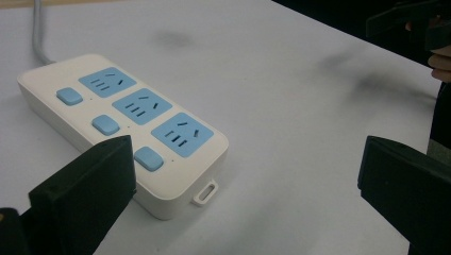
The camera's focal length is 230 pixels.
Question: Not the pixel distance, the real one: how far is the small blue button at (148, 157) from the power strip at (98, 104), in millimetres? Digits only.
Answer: 65

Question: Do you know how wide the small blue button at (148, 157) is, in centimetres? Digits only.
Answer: 1.1

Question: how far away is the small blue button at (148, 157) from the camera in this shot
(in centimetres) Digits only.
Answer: 14.8

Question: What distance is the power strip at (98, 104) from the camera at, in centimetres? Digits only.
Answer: 17.4

